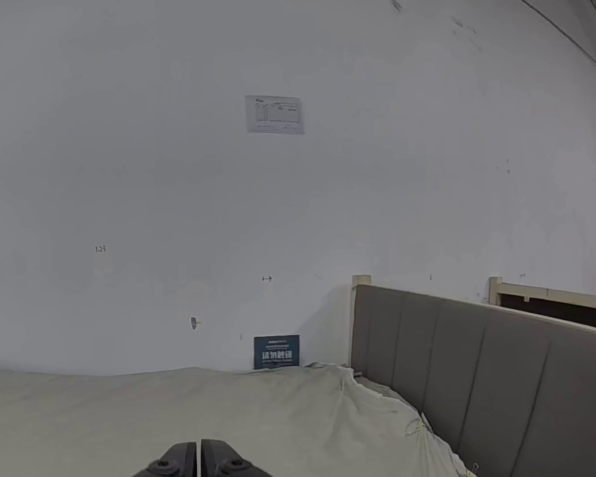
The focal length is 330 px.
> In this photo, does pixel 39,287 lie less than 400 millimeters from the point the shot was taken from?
no
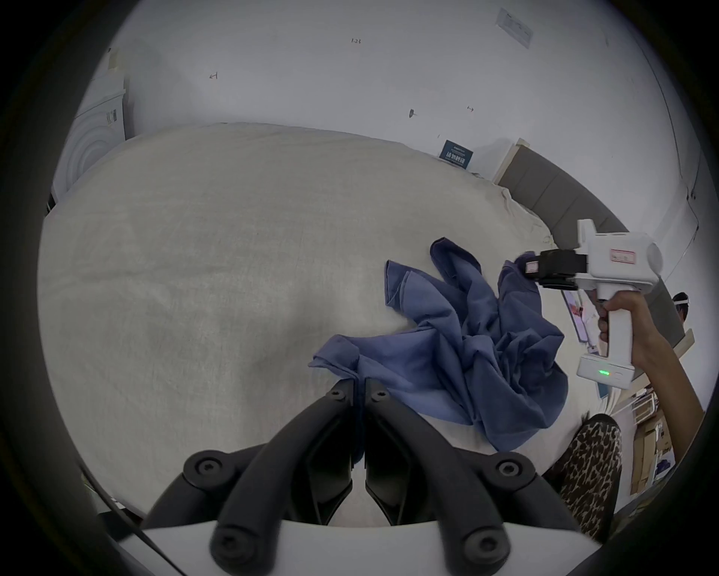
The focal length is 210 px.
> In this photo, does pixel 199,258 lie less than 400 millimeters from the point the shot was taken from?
yes
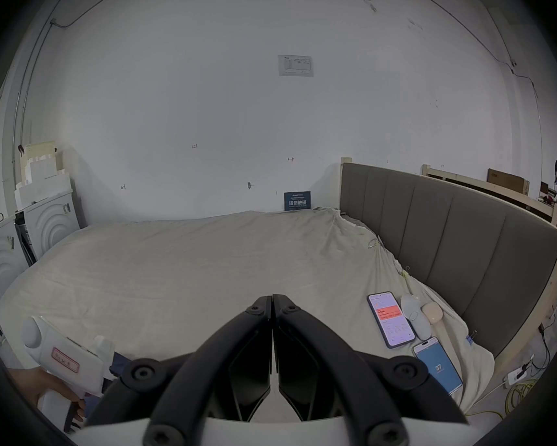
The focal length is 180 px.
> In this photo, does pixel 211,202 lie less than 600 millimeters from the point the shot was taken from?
no
